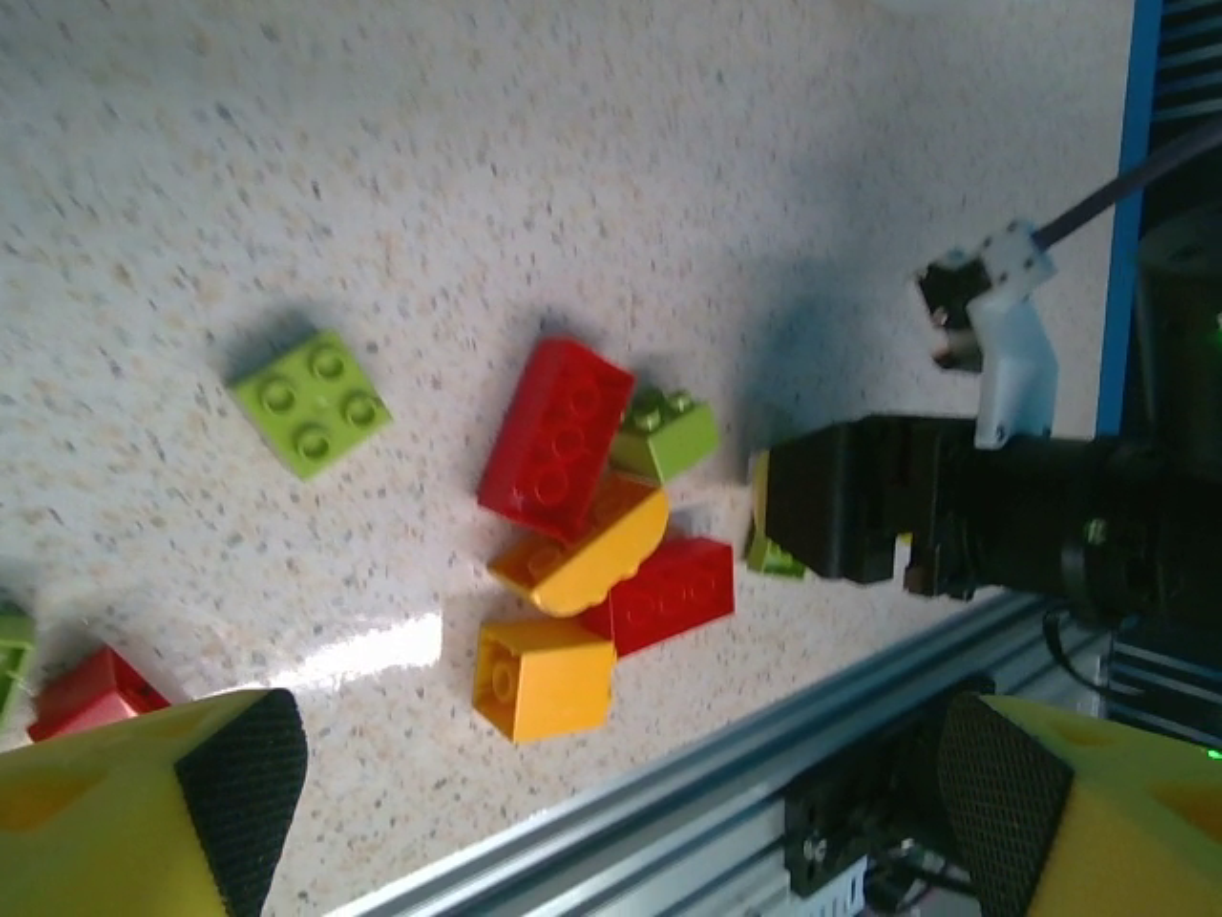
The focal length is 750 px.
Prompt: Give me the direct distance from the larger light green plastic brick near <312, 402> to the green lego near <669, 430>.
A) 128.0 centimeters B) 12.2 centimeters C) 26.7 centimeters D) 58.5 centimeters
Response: B

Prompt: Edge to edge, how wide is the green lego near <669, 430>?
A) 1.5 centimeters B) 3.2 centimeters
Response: B

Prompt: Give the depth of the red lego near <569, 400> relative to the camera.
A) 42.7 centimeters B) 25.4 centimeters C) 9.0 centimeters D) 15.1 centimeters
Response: B

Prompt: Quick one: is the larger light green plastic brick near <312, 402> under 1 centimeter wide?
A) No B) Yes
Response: A

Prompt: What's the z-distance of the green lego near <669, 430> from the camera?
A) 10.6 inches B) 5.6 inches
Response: A

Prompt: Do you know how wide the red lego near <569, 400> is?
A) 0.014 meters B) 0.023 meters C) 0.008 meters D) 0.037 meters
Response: D

